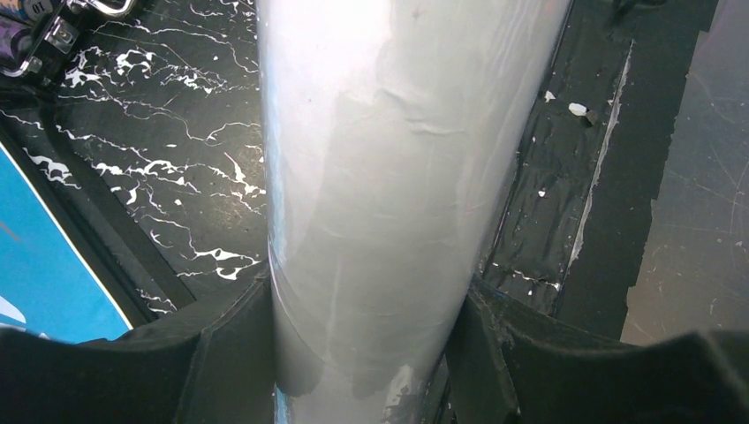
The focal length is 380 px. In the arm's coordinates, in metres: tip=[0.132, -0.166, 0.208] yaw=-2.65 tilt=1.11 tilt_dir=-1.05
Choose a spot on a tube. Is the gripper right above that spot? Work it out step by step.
Tube: pixel (401, 79)
Going straight down, the gripper lands at: (361, 261)
Offset right in the image ≈ 0.014 m
Offset up in the image ≈ 0.018 m
Image right, in the arm's axes = (cos(yaw), sin(yaw)) = (cos(-2.65), sin(-2.65)) = (-0.882, -0.472)
Image up, in the arm's axes = (-sin(yaw), cos(yaw)) = (0.472, -0.882)
Move = offset right × image right + offset up × image up = 0.014 × (-0.882, -0.472) + 0.018 × (0.472, -0.882) = (-0.004, -0.022) m
Target = tip + move = (0.132, -0.166) + (-0.004, -0.022) = (0.128, -0.188) m
Distance to move = √((-0.004)² + (-0.022)²) = 0.022 m
Lined up (within 0.02 m)? 0.022 ≥ 0.02, so no
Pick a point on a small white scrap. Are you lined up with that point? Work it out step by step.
Small white scrap: pixel (578, 109)
Going straight down, the gripper lands at: (361, 261)
Offset right in the image ≈ 0.190 m
Offset up in the image ≈ 0.165 m
Image right, in the arm's axes = (cos(yaw), sin(yaw)) = (cos(-2.65), sin(-2.65)) = (-0.882, -0.472)
Image up, in the arm's axes = (-sin(yaw), cos(yaw)) = (0.472, -0.882)
Move = offset right × image right + offset up × image up = 0.190 × (-0.882, -0.472) + 0.165 × (0.472, -0.882) = (-0.090, -0.235) m
Target = tip + move = (0.132, -0.166) + (-0.090, -0.235) = (0.042, -0.401) m
Distance to move = √((-0.090)² + (-0.235)²) = 0.252 m
Lined up (within 0.02 m)? 0.252 ≥ 0.02, so no
